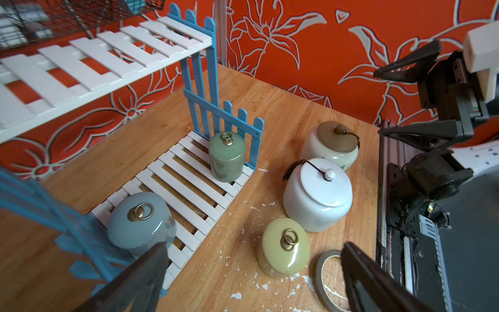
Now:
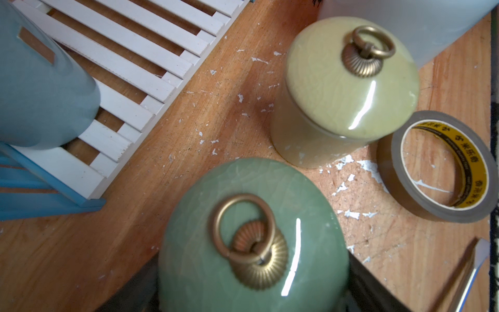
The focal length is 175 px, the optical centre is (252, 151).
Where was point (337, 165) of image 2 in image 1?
[291, 278]
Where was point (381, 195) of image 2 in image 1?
[314, 299]
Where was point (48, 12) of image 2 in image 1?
[152, 175]
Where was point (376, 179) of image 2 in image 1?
[311, 288]
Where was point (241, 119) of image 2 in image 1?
[242, 244]
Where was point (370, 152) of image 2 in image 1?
[309, 271]
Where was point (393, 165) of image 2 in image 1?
[316, 281]
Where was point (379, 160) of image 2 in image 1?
[313, 276]
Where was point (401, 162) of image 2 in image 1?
[321, 280]
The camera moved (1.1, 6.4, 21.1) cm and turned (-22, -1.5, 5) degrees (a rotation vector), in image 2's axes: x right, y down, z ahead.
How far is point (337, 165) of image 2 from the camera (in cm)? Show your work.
Same point in image 1: (291, 278)
Lens distortion: small, but non-square pixels can throw off triangulation
Depth by eye ≈ 17.5 cm
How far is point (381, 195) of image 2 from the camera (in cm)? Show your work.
Same point in image 1: (314, 299)
Lens distortion: small, but non-square pixels can throw off triangulation
Depth by eye ≈ 16.8 cm
